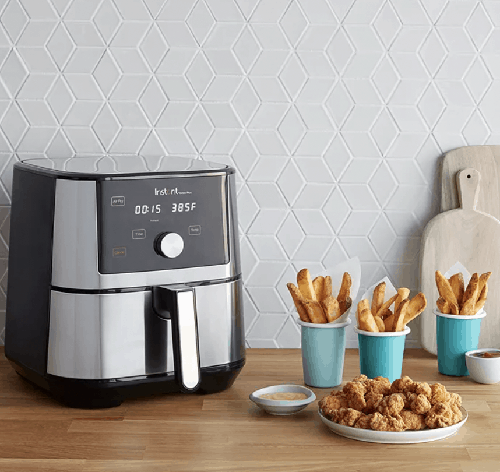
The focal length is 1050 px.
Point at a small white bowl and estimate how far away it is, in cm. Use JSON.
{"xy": [281, 403], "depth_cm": 137.2}
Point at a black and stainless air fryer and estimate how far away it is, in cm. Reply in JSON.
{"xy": [123, 278], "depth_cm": 138.5}
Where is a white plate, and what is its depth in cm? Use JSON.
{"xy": [394, 434], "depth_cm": 128.7}
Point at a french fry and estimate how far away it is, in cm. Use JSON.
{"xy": [470, 296], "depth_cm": 152.7}
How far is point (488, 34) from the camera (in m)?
1.661
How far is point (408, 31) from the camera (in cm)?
166.0
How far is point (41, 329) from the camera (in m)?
1.421
